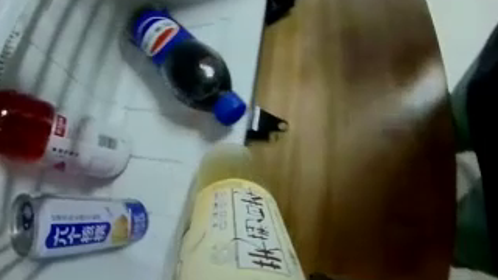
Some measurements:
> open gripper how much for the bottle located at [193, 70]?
Best guess: 5.1 cm.
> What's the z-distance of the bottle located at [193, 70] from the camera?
I'd estimate 21.0 cm.
